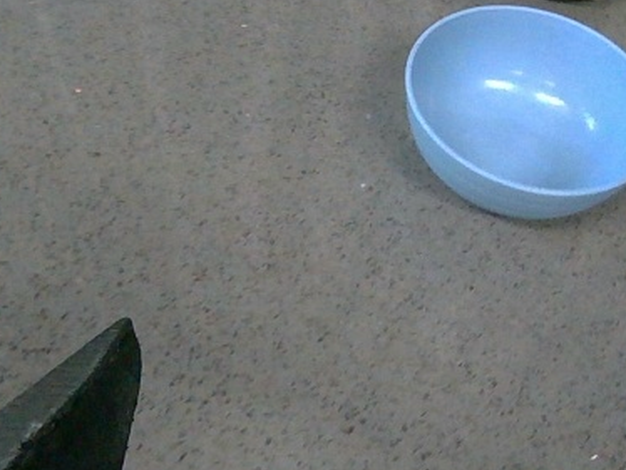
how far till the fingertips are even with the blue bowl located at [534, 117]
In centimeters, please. 28.4 centimeters
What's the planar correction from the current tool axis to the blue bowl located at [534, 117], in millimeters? Right: 100 millimeters, down: 82 millimeters
